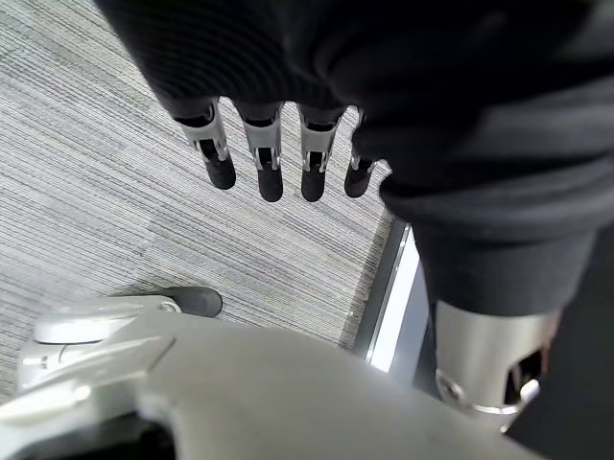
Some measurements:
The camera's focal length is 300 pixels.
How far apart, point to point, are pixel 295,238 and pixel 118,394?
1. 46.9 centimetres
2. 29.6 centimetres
1
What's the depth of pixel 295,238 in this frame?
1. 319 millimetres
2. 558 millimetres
2
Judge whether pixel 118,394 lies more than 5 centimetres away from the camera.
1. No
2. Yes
2
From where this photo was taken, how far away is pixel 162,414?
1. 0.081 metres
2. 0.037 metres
1
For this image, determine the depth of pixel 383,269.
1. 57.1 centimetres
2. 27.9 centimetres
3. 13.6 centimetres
1
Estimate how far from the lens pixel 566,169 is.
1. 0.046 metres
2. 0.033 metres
1
